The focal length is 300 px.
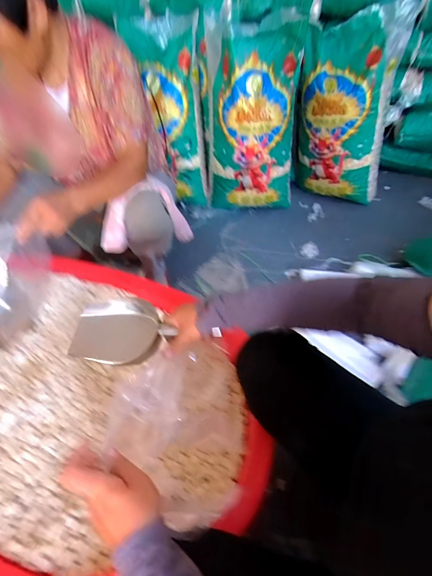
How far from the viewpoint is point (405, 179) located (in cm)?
134.4

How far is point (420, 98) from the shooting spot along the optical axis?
1165mm

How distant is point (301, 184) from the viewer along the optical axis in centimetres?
133.1

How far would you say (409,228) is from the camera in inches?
47.51

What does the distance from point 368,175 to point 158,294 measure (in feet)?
3.22

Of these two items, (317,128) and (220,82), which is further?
(317,128)

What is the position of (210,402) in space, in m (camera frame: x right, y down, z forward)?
(-0.013, 0.252, 0.658)

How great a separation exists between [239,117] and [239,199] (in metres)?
0.32

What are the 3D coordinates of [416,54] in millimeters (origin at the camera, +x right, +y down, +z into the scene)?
(738, -862, 1105)

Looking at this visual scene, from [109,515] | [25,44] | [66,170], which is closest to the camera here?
[109,515]

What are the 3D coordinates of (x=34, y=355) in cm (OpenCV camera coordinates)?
(-45.3, 16.8, 74.8)

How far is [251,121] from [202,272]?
21.03 inches

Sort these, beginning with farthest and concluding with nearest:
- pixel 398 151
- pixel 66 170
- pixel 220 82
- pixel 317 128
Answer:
1. pixel 398 151
2. pixel 317 128
3. pixel 220 82
4. pixel 66 170

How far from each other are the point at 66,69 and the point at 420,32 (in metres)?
1.18

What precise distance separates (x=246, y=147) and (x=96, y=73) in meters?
0.56

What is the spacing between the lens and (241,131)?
3.388 ft

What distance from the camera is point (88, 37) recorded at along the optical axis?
650mm

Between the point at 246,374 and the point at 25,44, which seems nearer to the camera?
the point at 246,374

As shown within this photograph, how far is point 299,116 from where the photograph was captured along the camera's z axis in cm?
110.6

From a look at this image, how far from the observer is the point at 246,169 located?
1.14 metres

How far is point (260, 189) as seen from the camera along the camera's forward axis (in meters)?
1.19

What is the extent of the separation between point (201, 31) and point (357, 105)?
2.030 ft
